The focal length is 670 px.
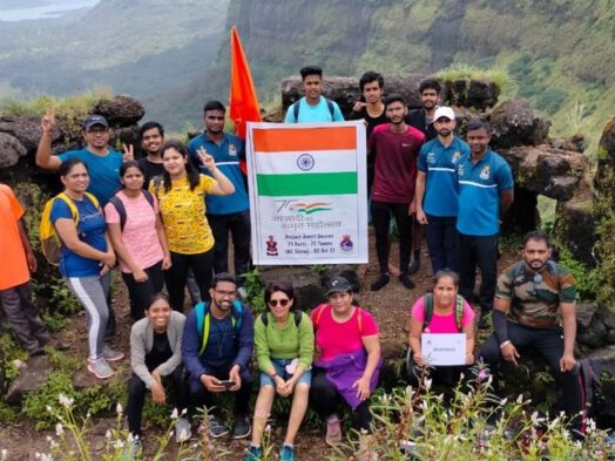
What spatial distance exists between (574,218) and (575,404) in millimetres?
2312

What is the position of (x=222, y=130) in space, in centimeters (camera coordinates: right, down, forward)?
(-85, -100, 677)

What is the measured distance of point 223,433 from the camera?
5.75 meters

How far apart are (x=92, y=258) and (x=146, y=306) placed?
618 millimetres

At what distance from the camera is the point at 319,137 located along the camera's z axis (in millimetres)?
6700

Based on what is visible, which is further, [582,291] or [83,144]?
[83,144]

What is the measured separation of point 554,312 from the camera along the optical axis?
220 inches

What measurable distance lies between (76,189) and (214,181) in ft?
3.81

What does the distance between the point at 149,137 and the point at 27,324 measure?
6.95ft

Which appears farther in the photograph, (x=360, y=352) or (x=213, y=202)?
(x=213, y=202)

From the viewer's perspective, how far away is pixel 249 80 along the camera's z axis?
7385 millimetres

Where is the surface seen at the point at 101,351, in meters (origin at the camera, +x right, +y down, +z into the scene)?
(-1.88, 1.11, 6.25)

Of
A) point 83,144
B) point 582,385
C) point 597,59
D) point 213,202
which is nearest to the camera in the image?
point 582,385

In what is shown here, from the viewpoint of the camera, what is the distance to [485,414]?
5820 millimetres

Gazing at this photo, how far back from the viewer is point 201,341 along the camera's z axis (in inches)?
219

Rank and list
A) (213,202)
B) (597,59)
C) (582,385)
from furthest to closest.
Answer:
(597,59) → (213,202) → (582,385)

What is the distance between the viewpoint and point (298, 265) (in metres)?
7.38

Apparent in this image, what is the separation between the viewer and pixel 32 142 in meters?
7.59

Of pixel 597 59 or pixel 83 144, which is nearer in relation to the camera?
pixel 83 144

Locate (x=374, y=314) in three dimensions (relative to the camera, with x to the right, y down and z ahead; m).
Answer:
(0.71, 0.89, 7.00)

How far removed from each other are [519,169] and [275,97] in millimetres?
4178

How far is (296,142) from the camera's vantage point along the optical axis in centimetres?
674

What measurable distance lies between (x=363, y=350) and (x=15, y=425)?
10.6 ft
